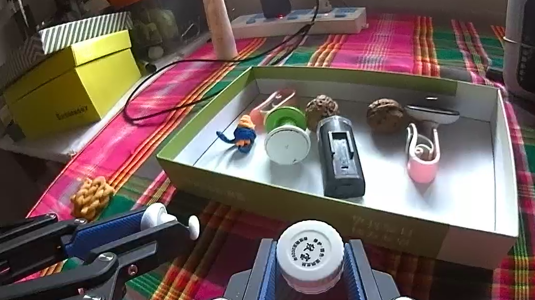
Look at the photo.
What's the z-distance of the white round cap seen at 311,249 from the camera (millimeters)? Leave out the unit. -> 113
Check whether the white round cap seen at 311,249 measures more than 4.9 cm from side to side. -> nope
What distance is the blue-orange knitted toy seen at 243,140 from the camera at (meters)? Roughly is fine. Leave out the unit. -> 0.24
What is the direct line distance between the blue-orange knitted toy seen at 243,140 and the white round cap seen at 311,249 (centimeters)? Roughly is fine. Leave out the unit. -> 15
